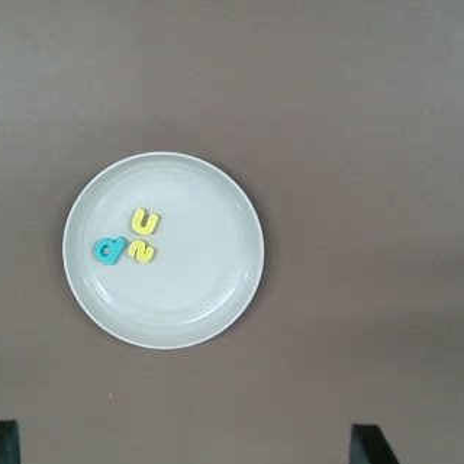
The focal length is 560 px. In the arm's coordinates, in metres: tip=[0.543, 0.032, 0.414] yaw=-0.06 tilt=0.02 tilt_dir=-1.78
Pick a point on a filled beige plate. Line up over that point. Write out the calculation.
Filled beige plate: at (195, 311)
Where the gripper would land: (213, 237)
Gap right in the image ≈ -0.019 m
Gap up in the image ≈ -0.077 m
Image right, in the arm's axes = (cos(yaw), sin(yaw)) = (cos(-0.06), sin(-0.06)) = (0.998, -0.060)
Image up, in the arm's axes = (-sin(yaw), cos(yaw)) = (0.060, 0.998)
Move = gap right · image right + gap up · image up = -0.019 · (0.998, -0.060) + (-0.077) · (0.060, 0.998) = (-0.024, -0.076) m
New position = tip + move = (0.543, 0.032) + (-0.024, -0.076) = (0.519, -0.044) m
Distance to move = √((-0.024)² + (-0.076)²) = 0.080 m
Lined up before the move (within 0.02 m)? 0.080 ≥ 0.02, so no
